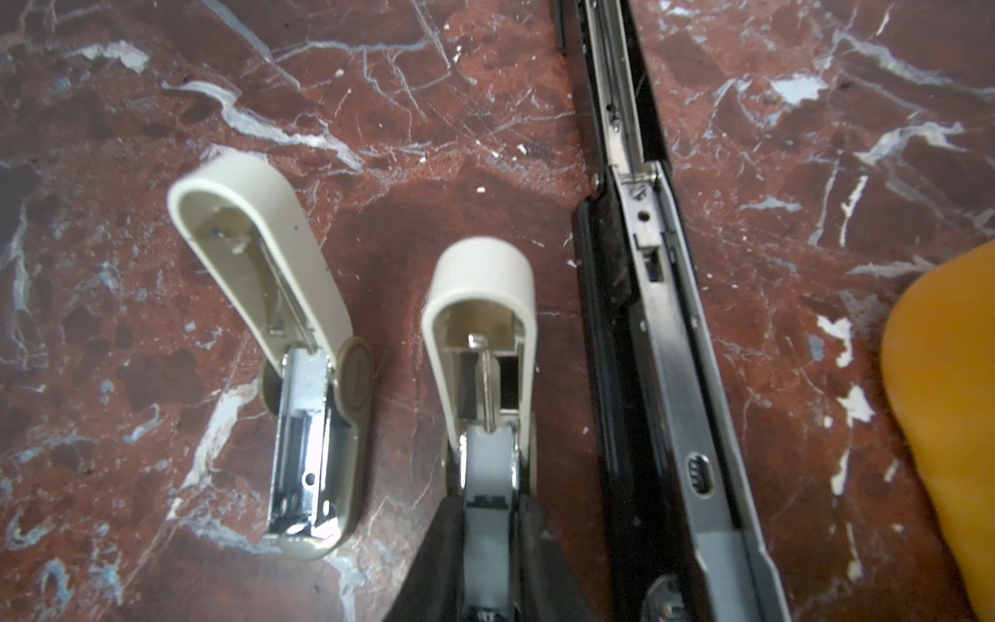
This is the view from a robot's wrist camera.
From the wrist camera, does the stapler @ (663,334) show up left or right of the gripper? Use a full sentence.
From the hand's current position, the stapler @ (663,334) is to the right.
Along the tool's up/down axis, how far is the stapler @ (663,334) from the gripper's pointing line? Use a full sentence.
In the end effector frame, the vertical misalignment between the approach axis and the stapler @ (663,334) is 0.038 m up.
How far away along the pointing direction is the stapler @ (663,334) from the gripper fingertips? Use a full sentence.
The gripper's remaining advance to be level with the stapler @ (663,334) is 0.024 m.
